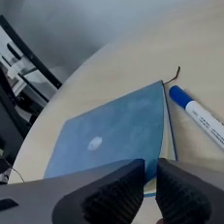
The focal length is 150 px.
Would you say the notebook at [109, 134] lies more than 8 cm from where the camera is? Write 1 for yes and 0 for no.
1
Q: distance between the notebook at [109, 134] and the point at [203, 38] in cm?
24.5 cm
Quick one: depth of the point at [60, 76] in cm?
190.4 cm
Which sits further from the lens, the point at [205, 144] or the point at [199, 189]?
the point at [205, 144]
